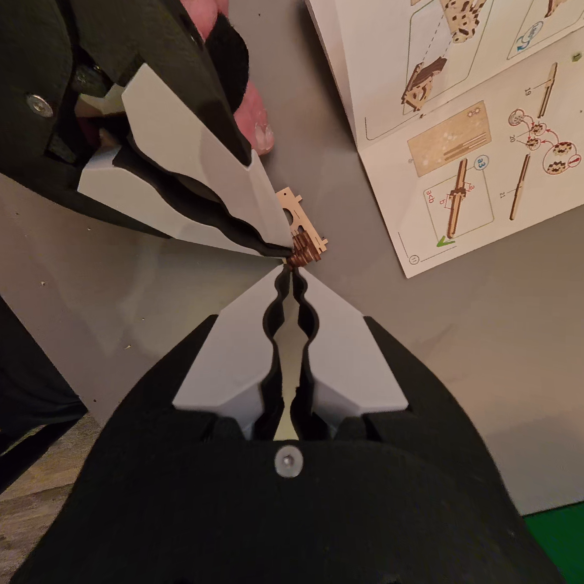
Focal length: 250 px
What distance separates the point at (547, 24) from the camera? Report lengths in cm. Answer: 11.4 centimeters
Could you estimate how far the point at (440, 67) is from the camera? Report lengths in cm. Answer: 11.7 centimeters
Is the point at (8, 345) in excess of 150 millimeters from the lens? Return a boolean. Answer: true
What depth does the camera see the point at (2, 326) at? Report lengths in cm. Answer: 22.6 centimeters
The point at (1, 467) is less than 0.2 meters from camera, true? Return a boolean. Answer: false
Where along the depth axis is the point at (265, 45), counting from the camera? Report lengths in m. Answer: 0.139 meters
